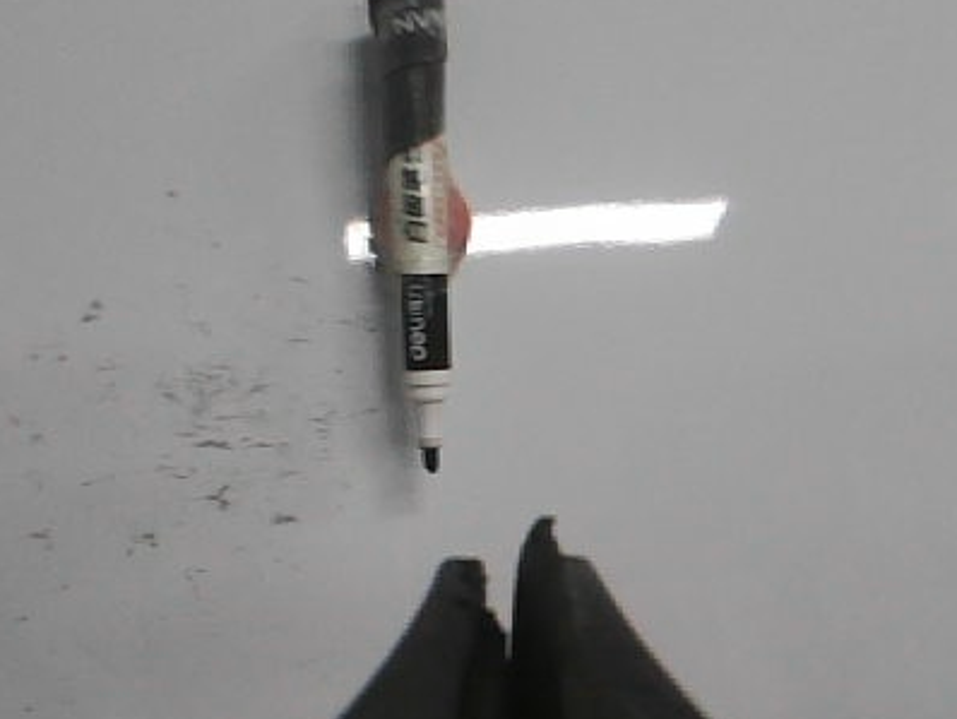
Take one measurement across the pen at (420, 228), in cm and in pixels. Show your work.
Real size ≈ 2.7 cm
Edge pixels: (375, 230), (467, 227)
Apparent size = √((467 − 375)² + (230 − 227)²) = 92 px
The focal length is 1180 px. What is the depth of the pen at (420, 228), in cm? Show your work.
Distance = focal length × real size / apparent size = 1180 × 2.7 / 92 = 34.6 cm
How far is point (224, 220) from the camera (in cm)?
34.8
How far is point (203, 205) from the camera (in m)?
0.346
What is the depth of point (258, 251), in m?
0.350
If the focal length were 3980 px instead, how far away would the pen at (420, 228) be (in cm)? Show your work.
Distance = focal length × real size / apparent size = 3980 × 2.7 / 92 = 116.8 cm
